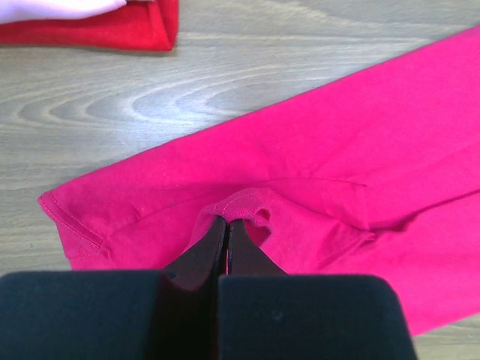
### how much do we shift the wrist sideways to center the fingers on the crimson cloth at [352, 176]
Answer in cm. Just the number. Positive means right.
+9.7

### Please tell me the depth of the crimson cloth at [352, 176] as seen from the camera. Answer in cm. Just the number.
24.0

